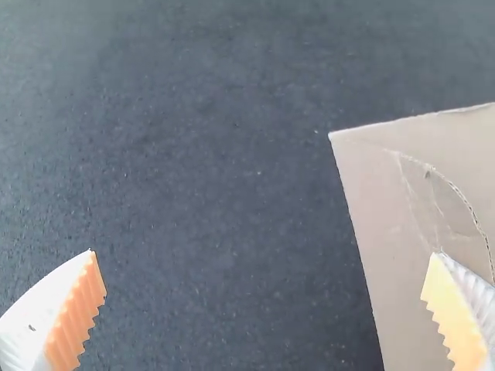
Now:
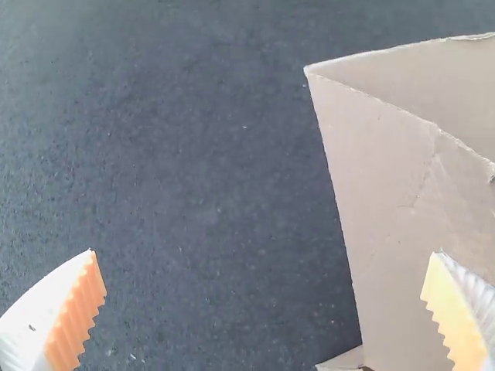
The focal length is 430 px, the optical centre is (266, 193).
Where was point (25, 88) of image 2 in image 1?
[38, 122]
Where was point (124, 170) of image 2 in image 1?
[141, 212]
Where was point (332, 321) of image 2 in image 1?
[343, 361]
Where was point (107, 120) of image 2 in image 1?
[123, 160]
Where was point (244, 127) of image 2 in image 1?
[258, 172]
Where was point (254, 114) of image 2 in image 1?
[269, 159]
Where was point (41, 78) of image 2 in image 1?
[54, 113]
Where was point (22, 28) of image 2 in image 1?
[34, 58]
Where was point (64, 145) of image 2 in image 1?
[80, 184]
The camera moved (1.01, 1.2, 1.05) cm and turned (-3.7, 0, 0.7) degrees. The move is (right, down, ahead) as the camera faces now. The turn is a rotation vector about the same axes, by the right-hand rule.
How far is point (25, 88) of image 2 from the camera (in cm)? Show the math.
Same point in image 1: (38, 122)
Lens distortion: too large to triangulate
Depth by eye ~ 31.4 cm
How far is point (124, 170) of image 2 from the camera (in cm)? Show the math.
Same point in image 1: (141, 212)
Lens distortion: too large to triangulate
Depth by eye ~ 28.9 cm
